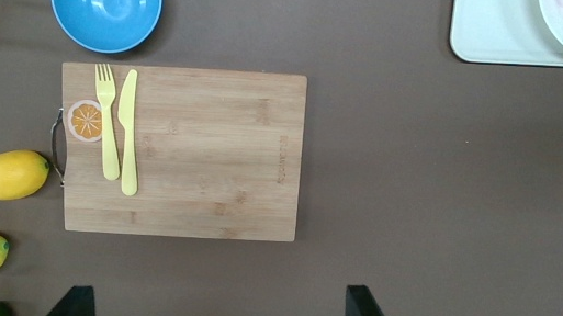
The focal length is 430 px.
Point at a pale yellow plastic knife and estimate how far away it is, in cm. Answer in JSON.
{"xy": [126, 106], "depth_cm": 57.6}
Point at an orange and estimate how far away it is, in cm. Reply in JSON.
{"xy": [85, 113], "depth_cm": 57.6}
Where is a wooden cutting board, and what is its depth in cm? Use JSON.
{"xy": [218, 134], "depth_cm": 58.7}
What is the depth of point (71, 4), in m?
0.534
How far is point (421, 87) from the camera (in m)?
0.595
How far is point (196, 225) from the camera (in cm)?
60.6
